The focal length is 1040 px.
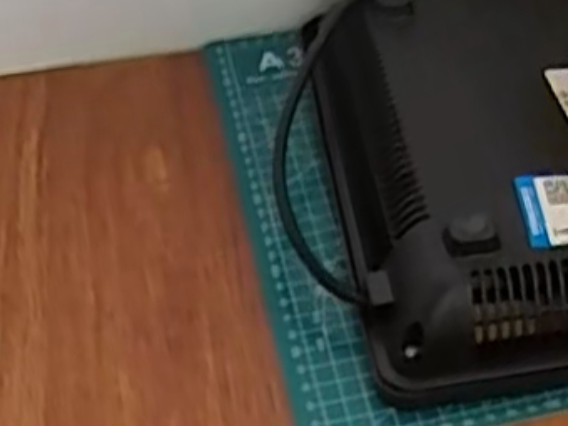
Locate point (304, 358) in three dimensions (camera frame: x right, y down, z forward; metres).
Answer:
(0.010, 0.067, 0.490)

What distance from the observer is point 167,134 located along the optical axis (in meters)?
0.592

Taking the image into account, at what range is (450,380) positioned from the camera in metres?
0.466

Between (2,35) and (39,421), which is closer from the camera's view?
(39,421)

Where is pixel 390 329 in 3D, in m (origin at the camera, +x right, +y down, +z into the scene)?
(0.048, 0.052, 0.469)

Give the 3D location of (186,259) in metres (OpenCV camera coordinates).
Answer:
(-0.048, 0.023, 0.532)

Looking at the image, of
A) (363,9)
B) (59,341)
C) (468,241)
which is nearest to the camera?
(468,241)

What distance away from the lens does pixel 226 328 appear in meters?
0.501

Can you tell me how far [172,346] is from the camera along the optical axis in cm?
49.9

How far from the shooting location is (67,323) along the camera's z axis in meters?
0.513

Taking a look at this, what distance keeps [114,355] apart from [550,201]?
0.705 feet

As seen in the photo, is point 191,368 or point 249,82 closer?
point 191,368

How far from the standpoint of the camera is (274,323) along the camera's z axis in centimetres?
50.1

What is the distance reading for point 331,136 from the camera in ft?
1.862

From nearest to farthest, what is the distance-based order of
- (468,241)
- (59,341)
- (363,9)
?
(468,241)
(59,341)
(363,9)

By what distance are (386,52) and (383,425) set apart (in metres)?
0.208

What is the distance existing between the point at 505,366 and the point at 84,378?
190mm

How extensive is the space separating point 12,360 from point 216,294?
0.315 feet

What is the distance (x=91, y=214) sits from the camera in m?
0.559

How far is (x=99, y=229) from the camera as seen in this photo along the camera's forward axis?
551 mm

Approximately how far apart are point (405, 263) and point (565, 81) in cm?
14.9

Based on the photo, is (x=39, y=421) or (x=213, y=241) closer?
(x=39, y=421)

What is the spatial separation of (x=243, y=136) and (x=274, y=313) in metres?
0.134
